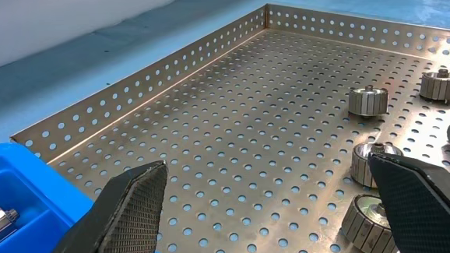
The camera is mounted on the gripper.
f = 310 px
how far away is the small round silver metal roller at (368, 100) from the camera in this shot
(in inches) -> Depth: 11.6in.
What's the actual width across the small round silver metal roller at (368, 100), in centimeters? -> Something like 3.5cm.
